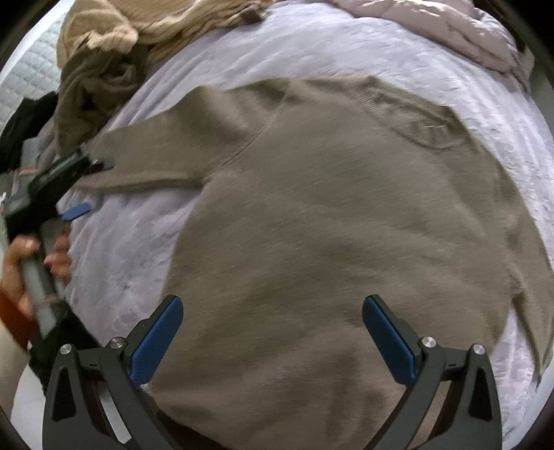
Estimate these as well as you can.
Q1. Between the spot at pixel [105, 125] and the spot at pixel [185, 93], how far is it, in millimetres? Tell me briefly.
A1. Around 206 mm, point to point.

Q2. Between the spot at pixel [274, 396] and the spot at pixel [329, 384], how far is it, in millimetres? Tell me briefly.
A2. Around 51 mm, point to point.

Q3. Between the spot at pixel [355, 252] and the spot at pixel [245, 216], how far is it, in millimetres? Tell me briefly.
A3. Around 105 mm, point to point.

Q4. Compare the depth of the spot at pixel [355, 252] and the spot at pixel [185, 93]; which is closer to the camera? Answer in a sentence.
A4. The nearer one is the spot at pixel [355, 252].

